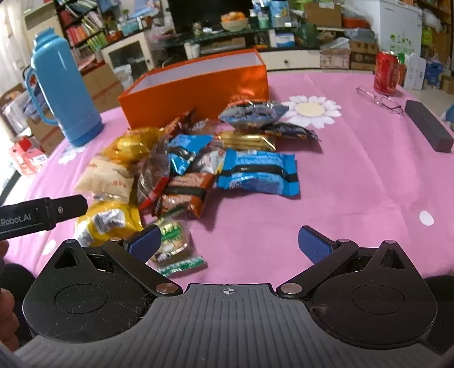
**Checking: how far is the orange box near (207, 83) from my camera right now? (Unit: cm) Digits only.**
33.6

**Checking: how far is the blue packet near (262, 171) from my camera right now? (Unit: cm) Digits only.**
24.8

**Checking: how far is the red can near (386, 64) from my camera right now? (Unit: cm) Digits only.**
34.8

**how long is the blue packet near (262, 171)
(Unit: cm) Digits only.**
9.4

